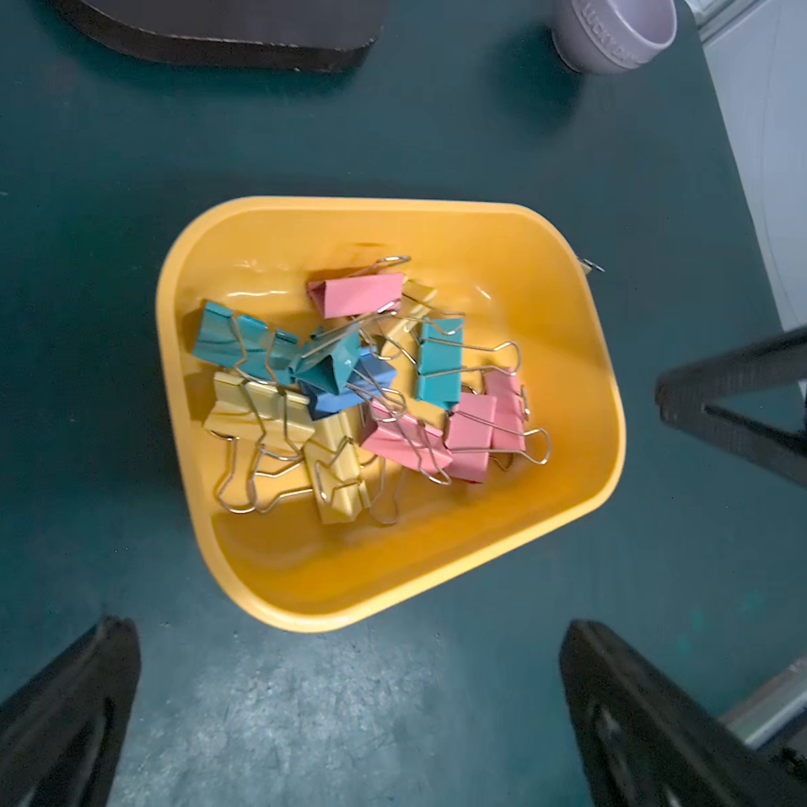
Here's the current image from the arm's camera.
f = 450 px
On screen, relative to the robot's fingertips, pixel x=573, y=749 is lower.
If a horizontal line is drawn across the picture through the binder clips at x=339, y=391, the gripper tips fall below it.
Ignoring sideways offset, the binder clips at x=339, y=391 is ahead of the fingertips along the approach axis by 0.13 metres.
